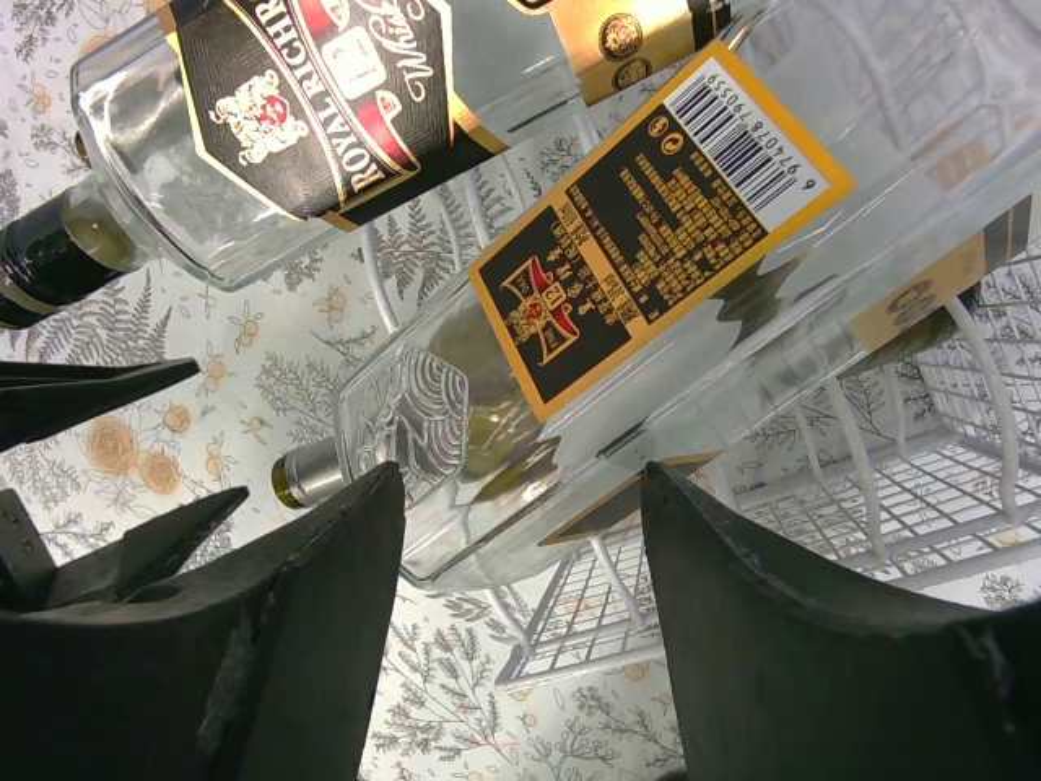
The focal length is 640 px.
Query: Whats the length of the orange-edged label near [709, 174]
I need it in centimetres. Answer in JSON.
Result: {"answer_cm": 7.2}
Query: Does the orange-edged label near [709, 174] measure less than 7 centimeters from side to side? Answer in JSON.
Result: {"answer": true}
